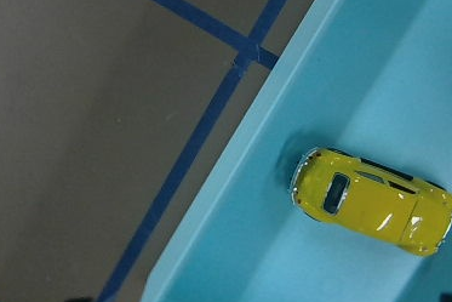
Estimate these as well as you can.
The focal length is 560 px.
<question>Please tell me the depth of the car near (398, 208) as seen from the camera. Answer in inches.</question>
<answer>around 13.5 inches</answer>
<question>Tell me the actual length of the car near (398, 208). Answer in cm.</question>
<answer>around 10.7 centimeters</answer>
